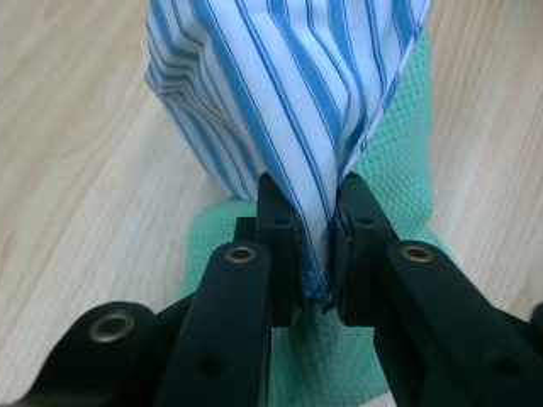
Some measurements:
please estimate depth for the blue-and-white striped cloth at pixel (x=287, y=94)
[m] 0.091 m
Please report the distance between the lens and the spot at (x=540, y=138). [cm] 18.4 cm
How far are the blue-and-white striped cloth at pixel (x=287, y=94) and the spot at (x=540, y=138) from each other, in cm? 16.3 cm
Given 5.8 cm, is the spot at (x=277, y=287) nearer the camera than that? No
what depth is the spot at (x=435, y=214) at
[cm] 17.5 cm
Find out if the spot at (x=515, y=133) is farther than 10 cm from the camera Yes
